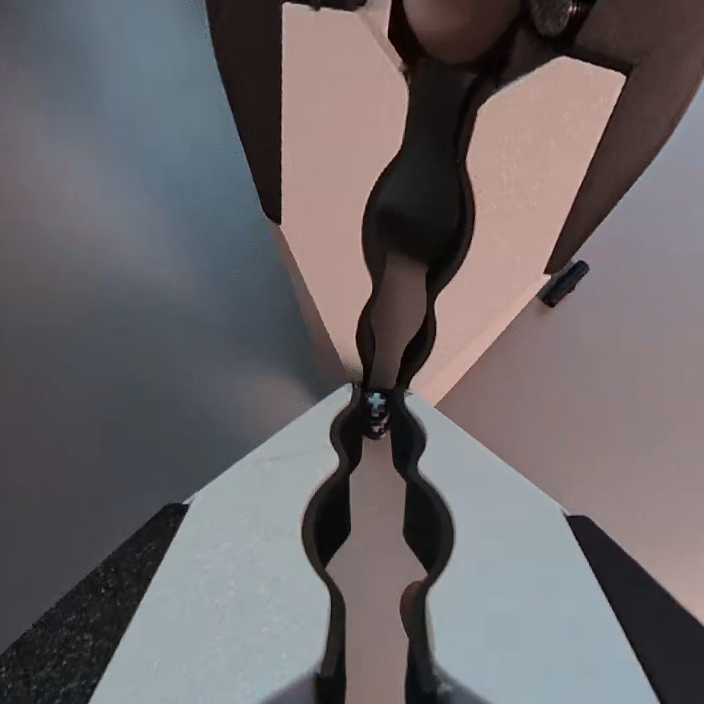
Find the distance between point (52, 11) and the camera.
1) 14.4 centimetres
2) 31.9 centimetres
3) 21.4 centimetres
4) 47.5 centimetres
3
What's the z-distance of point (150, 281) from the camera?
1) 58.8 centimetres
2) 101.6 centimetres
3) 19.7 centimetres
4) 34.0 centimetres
3
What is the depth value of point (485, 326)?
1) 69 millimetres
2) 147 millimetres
2
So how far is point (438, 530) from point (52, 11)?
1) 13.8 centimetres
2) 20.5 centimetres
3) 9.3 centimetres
2
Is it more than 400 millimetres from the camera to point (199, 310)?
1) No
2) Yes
1
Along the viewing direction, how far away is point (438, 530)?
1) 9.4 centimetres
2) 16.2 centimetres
1
